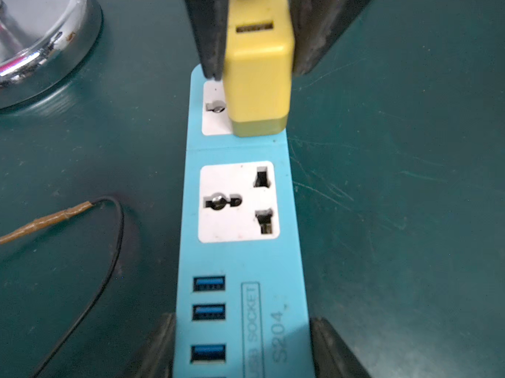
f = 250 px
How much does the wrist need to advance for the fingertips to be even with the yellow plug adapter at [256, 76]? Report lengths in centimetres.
The yellow plug adapter at [256, 76]: 3 cm.
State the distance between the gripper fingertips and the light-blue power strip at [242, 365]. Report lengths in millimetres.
approx 22 mm
